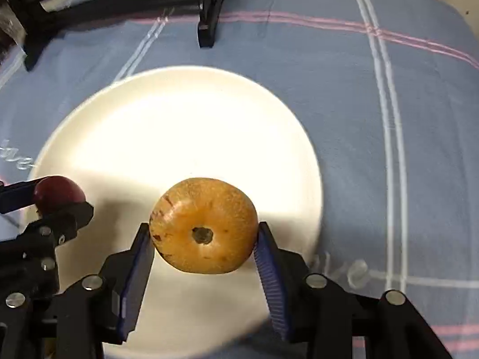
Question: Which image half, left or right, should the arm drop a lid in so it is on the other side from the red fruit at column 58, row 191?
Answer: right

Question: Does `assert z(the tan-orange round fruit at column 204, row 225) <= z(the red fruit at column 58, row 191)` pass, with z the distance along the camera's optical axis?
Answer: yes

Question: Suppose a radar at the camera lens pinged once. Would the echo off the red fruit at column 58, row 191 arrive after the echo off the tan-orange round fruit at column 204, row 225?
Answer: yes

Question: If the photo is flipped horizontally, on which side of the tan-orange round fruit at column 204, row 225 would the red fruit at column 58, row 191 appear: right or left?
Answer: right

